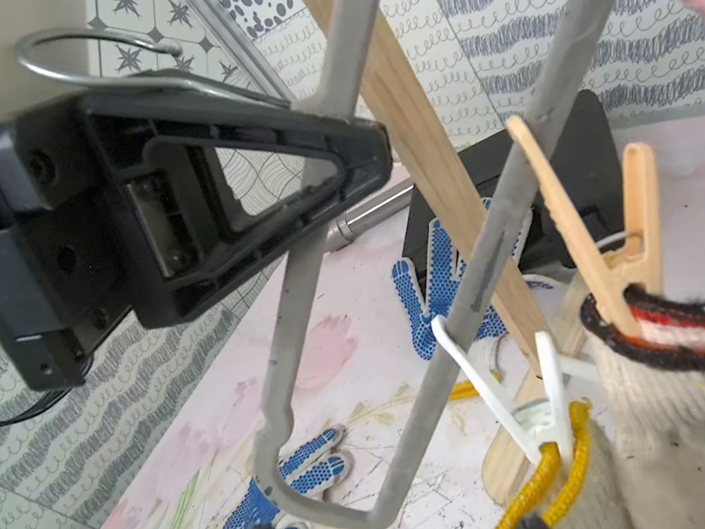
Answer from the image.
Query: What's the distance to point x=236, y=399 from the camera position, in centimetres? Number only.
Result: 70.5
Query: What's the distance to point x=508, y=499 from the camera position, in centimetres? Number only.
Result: 36.6
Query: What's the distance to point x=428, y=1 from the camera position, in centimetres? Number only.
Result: 60.6
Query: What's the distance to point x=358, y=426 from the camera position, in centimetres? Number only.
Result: 52.3
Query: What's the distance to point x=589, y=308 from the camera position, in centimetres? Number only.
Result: 16.2
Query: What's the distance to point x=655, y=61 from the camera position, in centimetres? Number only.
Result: 50.3
